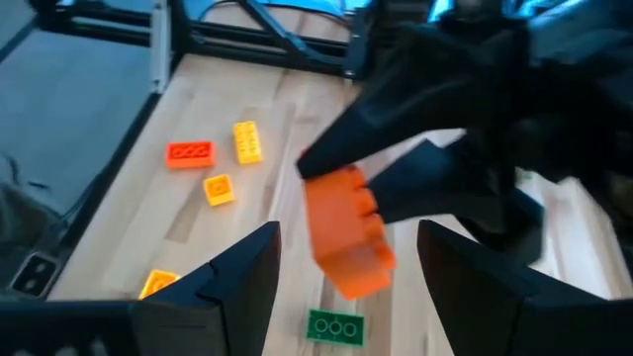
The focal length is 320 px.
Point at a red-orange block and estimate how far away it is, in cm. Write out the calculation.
Position in the image: (190, 154)
Edge pixels: (166, 156), (213, 153)
Span in pixels = sqrt((213 - 166)^2 + (156 - 153)^2) = 47 px
Physical span ≈ 6.5 cm
Depth = focal length * physical span / span in pixels = 320 * 6.5 / 47 = 44.3 cm
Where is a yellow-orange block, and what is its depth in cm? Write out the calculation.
Position in the image: (219, 189)
Edge pixels: (215, 177), (222, 203)
Span in pixels = sqrt((222 - 215)^2 + (203 - 177)^2) = 27 px
Physical span ≈ 3.8 cm
Depth = focal length * physical span / span in pixels = 320 * 3.8 / 27 = 45.0 cm
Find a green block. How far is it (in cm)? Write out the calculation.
Position in the image: (337, 327)
Edge pixels: (307, 324), (363, 331)
Span in pixels = sqrt((363 - 307)^2 + (331 - 324)^2) = 56 px
Physical span ≈ 6.3 cm
Depth = focal length * physical span / span in pixels = 320 * 6.3 / 56 = 36.0 cm
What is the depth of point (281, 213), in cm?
44.1
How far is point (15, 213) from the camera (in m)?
0.38
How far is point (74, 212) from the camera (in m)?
0.42
